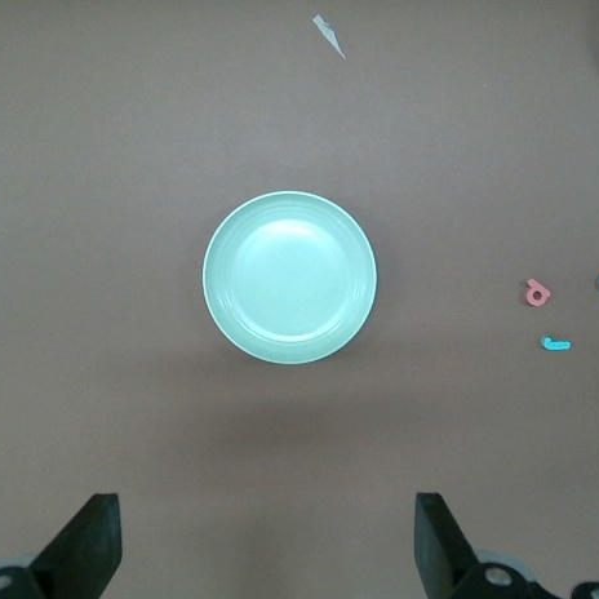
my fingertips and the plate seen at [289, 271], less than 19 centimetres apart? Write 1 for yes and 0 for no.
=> 0
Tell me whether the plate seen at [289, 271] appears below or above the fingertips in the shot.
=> above
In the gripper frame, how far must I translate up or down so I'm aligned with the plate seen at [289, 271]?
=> 7.6 centimetres up
